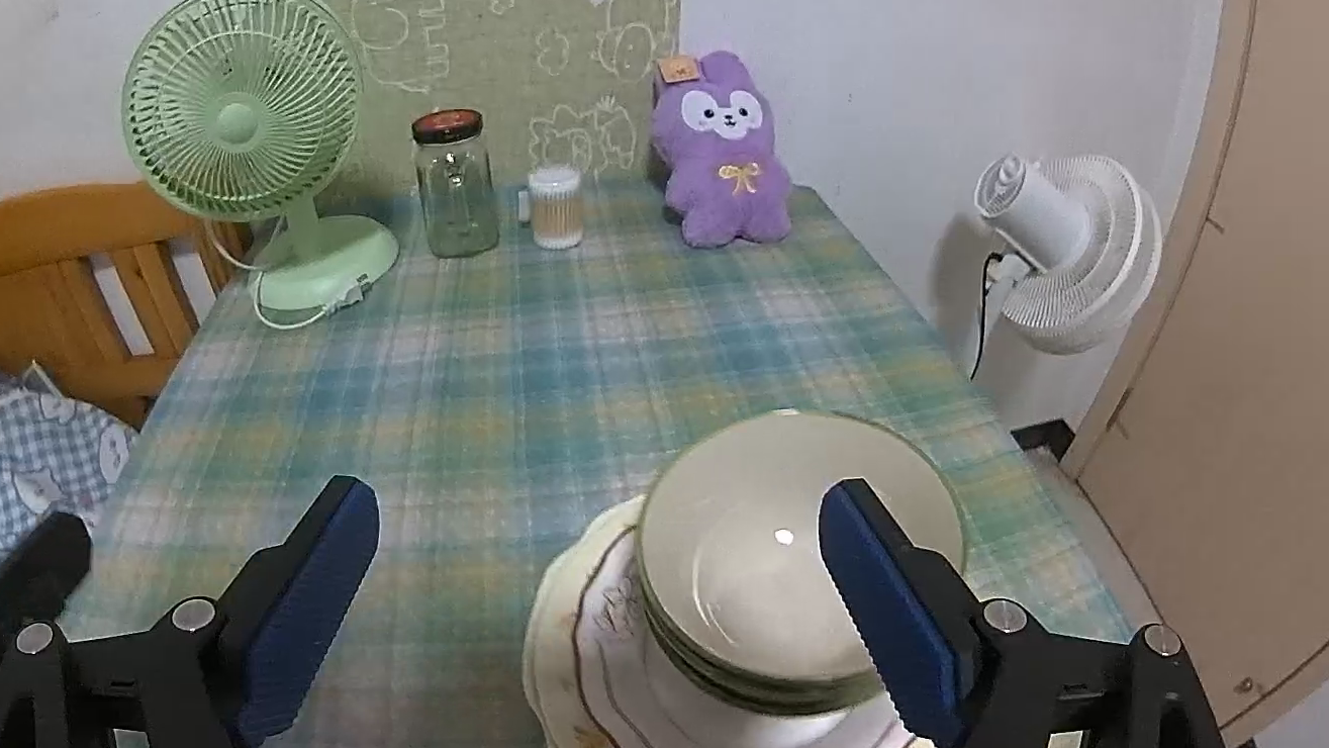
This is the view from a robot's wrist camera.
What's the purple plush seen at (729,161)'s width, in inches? 5.1
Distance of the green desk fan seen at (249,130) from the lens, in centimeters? 42.1
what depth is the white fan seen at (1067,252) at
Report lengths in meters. 0.636
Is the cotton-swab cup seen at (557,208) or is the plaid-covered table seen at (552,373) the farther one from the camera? cotton-swab cup
